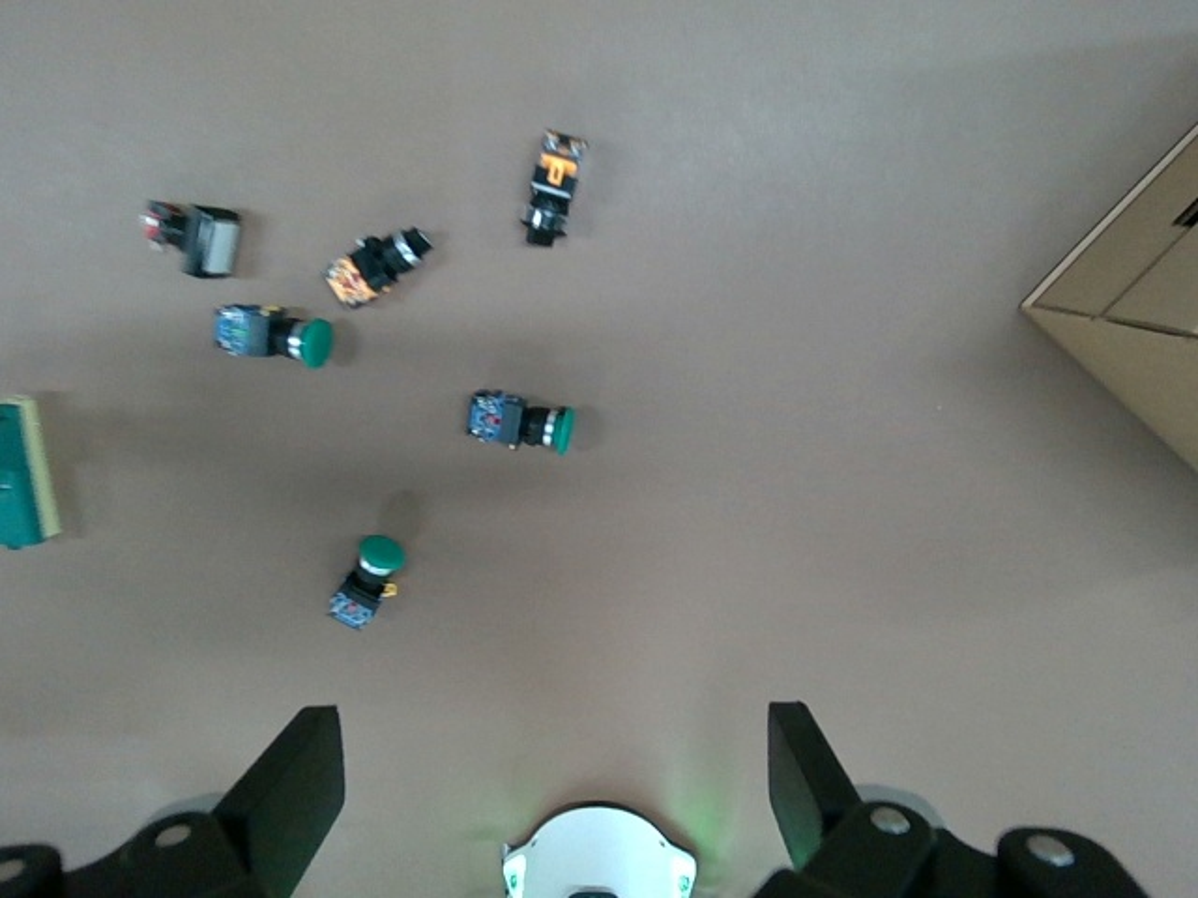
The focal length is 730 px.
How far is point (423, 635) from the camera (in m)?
0.644
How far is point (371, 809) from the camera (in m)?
0.706
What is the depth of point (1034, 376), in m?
0.557
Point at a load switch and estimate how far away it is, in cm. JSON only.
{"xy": [23, 477], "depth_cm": 58.4}
